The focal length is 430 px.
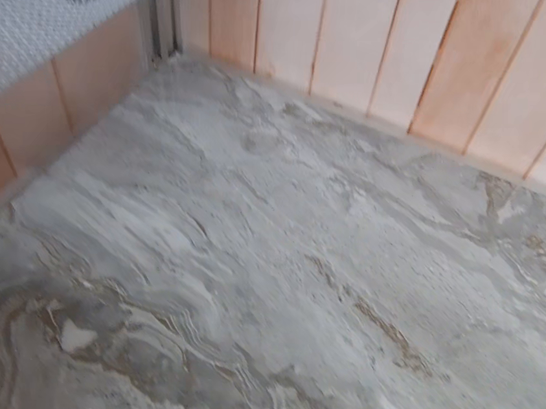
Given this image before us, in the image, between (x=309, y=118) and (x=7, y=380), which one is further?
(x=309, y=118)

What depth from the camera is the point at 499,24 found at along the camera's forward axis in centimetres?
36.2

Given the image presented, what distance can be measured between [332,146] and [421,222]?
0.110 metres

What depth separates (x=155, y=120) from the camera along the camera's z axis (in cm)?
41.6

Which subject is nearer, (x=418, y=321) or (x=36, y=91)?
(x=418, y=321)

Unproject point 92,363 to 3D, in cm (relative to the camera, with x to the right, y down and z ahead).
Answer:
(-10.8, 9.1, 26.7)

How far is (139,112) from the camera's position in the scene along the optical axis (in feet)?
1.374

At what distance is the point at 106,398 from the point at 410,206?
27.3cm

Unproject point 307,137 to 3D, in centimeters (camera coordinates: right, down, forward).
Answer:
(3.5, -5.7, 42.5)

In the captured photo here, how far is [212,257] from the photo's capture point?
324 millimetres

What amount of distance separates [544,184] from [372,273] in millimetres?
230

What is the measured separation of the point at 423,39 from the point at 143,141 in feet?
0.833

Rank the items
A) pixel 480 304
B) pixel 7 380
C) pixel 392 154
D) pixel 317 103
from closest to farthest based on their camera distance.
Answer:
pixel 7 380 < pixel 480 304 < pixel 392 154 < pixel 317 103

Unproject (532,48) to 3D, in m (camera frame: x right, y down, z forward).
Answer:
(0.218, -0.121, 0.360)

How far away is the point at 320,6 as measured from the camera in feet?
1.330

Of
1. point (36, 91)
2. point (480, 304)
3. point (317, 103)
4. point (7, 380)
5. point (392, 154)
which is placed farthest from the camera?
point (317, 103)

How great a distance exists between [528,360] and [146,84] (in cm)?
40.1

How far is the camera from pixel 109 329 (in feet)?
0.925

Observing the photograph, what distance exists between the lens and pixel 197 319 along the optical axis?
29.1 cm

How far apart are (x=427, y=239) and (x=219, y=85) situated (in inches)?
9.77

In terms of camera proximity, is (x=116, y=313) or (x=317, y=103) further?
(x=317, y=103)

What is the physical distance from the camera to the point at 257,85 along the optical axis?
46.6 centimetres

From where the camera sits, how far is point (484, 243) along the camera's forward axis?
0.358 metres
